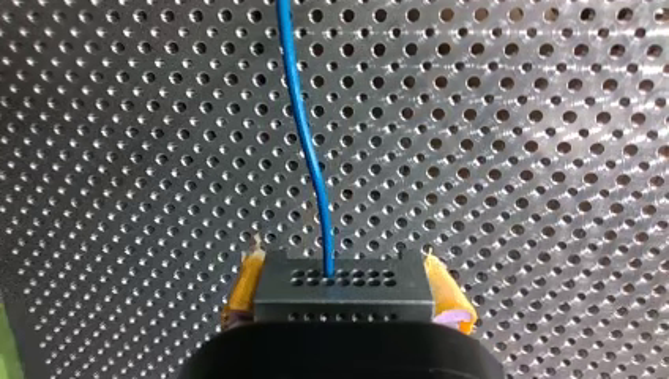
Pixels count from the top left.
the surface at column 374, row 35 distance from lens:
30 cm.
the surface at column 385, row 41 ↔ the surface at column 562, row 26 distance:
10 cm.
viewer distance to the surface at column 122, row 100:
34 cm.
spatial distance the surface at column 409, row 29 to the surface at column 122, row 100:
21 cm.
depth reading for the surface at column 600, row 125:
30 cm.
camera range to the surface at column 362, row 138:
32 cm.
depth at the surface at column 385, row 41:
30 cm.
